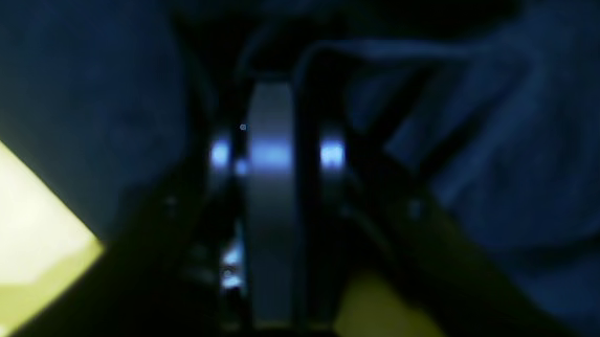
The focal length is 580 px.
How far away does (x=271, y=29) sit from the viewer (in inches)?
5.18

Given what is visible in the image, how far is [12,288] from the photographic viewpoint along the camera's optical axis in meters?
0.161

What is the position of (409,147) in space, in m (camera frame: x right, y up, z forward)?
(0.028, 0.006, 0.149)

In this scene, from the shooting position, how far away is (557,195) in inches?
6.32

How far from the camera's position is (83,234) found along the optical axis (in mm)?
153

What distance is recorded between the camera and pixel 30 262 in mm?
158

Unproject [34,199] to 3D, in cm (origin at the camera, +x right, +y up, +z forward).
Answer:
(-7.0, -0.8, 14.9)

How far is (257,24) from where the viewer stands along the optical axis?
13.1cm

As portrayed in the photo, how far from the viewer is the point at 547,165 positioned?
0.515 ft

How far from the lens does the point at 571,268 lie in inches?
6.73

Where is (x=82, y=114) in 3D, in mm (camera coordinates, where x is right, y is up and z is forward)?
(-54, 13, 139)

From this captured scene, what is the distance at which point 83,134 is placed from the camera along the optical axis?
0.141m
